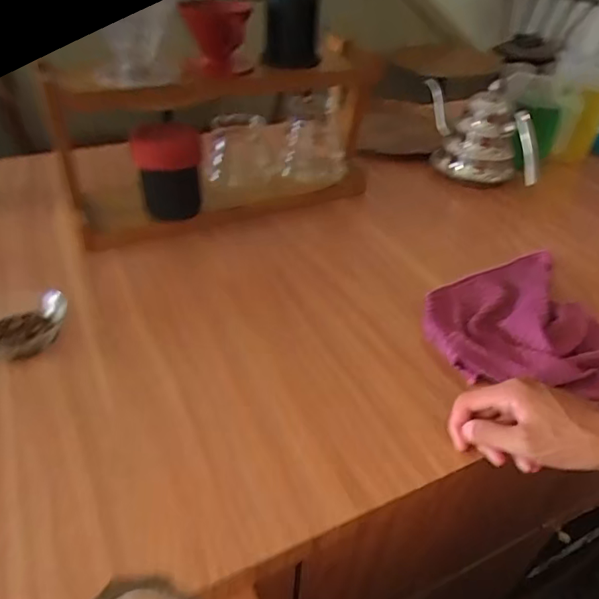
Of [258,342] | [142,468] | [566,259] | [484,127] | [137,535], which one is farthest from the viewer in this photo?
[484,127]

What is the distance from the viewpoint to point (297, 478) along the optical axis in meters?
0.419

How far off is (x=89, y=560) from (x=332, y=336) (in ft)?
1.014

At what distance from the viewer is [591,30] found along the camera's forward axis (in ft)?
7.505

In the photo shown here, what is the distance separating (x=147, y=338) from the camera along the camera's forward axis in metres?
0.530

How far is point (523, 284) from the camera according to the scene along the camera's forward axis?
24.42 inches

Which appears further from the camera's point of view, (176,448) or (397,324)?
(397,324)

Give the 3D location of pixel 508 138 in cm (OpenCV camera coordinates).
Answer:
(33.0, -25.4, 78.7)

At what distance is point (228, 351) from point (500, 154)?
567mm

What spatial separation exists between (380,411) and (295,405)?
0.266ft

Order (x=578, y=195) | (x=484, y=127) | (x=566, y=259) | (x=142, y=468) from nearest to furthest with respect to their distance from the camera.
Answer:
(x=142, y=468) → (x=566, y=259) → (x=484, y=127) → (x=578, y=195)

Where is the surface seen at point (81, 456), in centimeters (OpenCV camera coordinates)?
(-18.5, 13.3, 42.4)

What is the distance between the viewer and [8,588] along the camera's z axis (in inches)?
13.59

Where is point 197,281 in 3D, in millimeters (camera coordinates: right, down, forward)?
(-122, -21, 598)

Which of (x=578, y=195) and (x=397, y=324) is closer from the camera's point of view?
(x=397, y=324)

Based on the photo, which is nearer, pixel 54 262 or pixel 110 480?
pixel 110 480

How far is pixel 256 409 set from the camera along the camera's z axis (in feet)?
1.556

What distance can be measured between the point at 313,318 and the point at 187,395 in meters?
0.173

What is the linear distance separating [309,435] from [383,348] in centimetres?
14.0

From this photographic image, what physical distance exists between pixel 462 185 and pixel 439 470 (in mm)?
548

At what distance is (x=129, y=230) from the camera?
0.682 m

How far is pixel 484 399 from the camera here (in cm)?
42.4

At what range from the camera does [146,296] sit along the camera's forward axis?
579 mm
